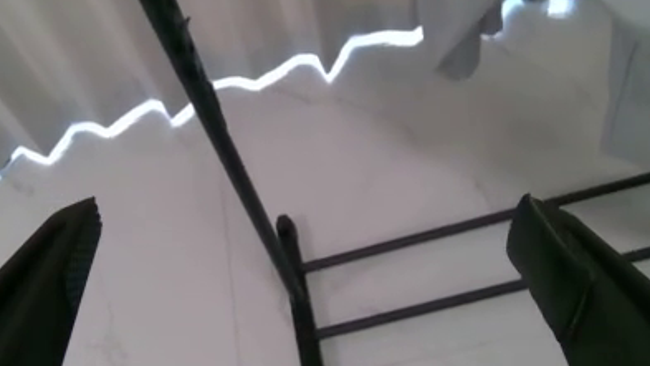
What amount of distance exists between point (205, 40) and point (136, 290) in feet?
2.120

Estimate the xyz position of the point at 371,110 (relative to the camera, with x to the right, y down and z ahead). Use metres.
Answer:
(0.103, -0.167, 1.291)

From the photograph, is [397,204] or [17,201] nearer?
[397,204]

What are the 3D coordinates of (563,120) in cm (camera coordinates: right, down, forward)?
(48.1, -12.5, 116.8)

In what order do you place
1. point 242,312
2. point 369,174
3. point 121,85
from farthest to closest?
1. point 121,85
2. point 369,174
3. point 242,312

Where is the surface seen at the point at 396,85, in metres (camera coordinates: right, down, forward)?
(0.164, -0.230, 1.329)

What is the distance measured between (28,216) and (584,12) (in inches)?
56.69

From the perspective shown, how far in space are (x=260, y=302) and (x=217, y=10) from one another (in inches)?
28.28

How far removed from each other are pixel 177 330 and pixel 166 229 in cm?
26.2

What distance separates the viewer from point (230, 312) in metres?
1.004

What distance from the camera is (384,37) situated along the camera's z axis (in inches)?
56.40

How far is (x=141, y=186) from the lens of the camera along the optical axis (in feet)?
4.173

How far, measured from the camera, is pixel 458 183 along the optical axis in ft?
3.637

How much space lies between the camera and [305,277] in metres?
1.027

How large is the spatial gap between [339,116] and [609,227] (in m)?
0.602

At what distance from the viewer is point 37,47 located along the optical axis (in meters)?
1.240

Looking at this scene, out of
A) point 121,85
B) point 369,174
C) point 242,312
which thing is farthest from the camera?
point 121,85

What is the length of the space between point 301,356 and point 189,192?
1.695ft

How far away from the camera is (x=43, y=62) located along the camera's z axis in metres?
1.274

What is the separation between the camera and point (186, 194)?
122.7 cm

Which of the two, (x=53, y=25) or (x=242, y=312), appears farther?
(x=53, y=25)

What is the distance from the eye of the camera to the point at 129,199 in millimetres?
1250

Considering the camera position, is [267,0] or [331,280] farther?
[267,0]
